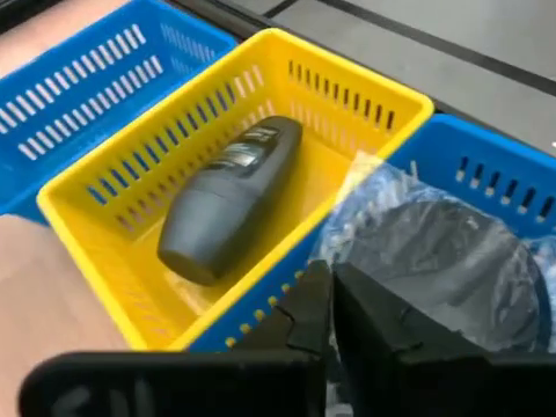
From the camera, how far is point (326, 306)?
0.07 meters

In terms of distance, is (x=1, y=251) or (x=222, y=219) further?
(x=1, y=251)

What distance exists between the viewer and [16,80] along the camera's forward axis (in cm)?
24.1

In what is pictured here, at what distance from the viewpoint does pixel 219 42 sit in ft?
0.76

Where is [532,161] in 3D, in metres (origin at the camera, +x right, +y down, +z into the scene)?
(0.095, -0.017, 0.135)

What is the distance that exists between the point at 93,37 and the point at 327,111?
0.17 metres

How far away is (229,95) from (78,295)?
0.14 meters

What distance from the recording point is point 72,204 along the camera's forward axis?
0.19 meters

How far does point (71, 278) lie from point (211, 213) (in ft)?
0.35

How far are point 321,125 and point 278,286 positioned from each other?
0.387ft

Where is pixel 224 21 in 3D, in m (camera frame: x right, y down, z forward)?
(-0.045, -0.158, 0.317)

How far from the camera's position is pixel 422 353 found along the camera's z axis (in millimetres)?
56

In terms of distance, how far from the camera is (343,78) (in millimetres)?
190

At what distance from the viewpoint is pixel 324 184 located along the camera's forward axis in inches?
8.53

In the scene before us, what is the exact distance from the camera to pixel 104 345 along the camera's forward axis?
0.19 metres

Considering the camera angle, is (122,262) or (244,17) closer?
(122,262)

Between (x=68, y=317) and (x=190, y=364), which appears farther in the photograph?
(x=68, y=317)

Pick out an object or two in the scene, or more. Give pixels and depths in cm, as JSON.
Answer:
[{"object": "blue bin", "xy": [546, 203], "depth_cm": 13.9}]
